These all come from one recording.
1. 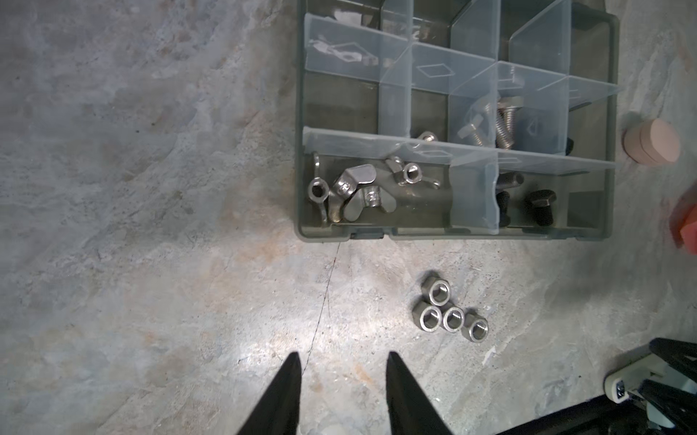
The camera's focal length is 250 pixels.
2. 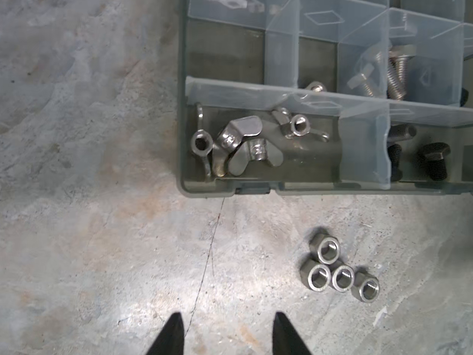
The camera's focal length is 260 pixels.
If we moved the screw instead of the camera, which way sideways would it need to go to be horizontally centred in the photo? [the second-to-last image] left
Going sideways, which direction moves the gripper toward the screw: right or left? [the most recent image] right
